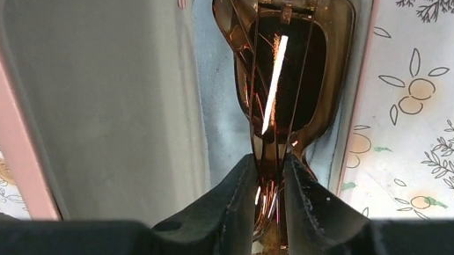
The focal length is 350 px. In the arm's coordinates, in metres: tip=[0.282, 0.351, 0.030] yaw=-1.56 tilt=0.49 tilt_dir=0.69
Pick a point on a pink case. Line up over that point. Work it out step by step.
Pink case: at (9, 116)
Where the gripper would land: (267, 164)
Error right in the image ~ -0.037 m
Error up in the image ~ 0.052 m
Image right, in the arm's axes = (cos(yaw), sin(yaw)) = (cos(-1.56), sin(-1.56)) = (0.011, -1.000)
Image up, in the arm's axes = (-sin(yaw), cos(yaw)) = (1.000, 0.011)
Move = error right * image right + error up * image up = -0.037 * (0.011, -1.000) + 0.052 * (1.000, 0.011) = (0.052, 0.038) m
Target = tip + move = (0.282, 0.351) + (0.052, 0.038) = (0.334, 0.389) m
Distance to move = sqrt(0.052**2 + 0.038**2) = 0.064 m
Already lined up (within 0.02 m)? 0.064 >= 0.02, so no
